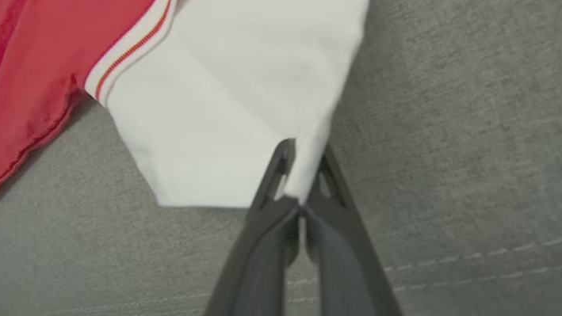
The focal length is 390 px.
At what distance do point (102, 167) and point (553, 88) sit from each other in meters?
0.194

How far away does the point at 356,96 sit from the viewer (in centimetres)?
11.2

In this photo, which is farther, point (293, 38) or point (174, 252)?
point (174, 252)

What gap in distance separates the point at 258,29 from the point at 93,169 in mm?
134

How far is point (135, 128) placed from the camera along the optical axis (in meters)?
0.147

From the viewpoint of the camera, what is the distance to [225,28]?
0.131 metres

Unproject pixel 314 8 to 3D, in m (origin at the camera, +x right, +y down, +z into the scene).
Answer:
(0.010, -0.045, 0.113)

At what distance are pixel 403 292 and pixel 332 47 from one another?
7.3 centimetres

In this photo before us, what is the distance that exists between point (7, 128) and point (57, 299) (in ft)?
0.375

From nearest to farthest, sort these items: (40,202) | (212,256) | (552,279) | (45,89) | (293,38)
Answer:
(552,279) < (293,38) < (212,256) < (45,89) < (40,202)

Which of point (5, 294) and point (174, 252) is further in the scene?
point (5, 294)

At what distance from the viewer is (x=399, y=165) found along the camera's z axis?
0.105 metres

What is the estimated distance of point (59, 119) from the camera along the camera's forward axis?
21.5 cm

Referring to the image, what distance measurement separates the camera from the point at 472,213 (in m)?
0.097

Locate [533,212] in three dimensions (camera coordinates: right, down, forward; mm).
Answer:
(59, 13, 90)

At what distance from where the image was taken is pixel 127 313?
0.189 metres

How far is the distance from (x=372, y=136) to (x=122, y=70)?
103mm

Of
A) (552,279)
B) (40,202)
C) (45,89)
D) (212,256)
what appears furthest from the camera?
(40,202)

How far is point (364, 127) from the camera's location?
0.111 metres

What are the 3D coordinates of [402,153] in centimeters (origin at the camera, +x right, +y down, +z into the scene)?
(3.3, -0.1, 10.5)

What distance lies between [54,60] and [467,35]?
0.690 feet

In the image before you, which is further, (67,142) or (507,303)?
(67,142)

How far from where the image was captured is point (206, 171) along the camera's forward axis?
0.131 m
